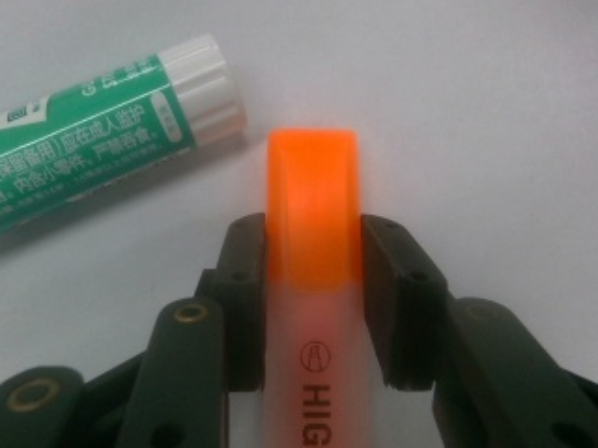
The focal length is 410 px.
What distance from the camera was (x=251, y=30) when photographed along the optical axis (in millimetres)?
122

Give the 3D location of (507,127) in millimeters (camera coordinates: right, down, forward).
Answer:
(62, -29, 125)

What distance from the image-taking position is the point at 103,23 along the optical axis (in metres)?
0.118

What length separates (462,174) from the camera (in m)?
0.121

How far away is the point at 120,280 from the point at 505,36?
0.137 metres

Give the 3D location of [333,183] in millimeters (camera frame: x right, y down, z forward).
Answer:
(7, -9, 87)

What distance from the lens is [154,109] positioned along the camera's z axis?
90 mm

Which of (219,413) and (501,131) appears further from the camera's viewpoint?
(501,131)

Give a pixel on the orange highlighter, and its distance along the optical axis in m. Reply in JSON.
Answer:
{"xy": [313, 213], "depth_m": 0.085}

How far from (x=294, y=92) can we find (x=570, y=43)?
0.293ft

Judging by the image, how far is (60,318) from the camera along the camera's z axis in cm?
10.3

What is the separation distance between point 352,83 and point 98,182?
7.7 cm

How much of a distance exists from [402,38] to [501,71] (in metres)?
0.032

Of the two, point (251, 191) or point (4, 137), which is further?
point (251, 191)

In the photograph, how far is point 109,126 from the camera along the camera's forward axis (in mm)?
88

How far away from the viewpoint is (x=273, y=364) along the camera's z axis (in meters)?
0.083

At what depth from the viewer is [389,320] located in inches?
2.93

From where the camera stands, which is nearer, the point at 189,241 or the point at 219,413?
the point at 219,413
